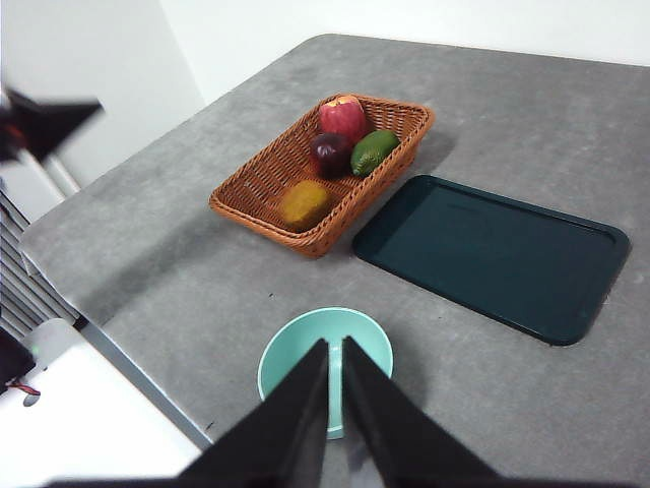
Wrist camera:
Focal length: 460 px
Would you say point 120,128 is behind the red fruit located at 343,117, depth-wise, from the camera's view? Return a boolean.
True

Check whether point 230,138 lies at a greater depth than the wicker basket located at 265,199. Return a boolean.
True

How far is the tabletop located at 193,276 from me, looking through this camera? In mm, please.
592mm.

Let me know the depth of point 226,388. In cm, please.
46.5cm.

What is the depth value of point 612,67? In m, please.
0.708m.

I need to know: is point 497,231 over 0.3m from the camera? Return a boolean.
True

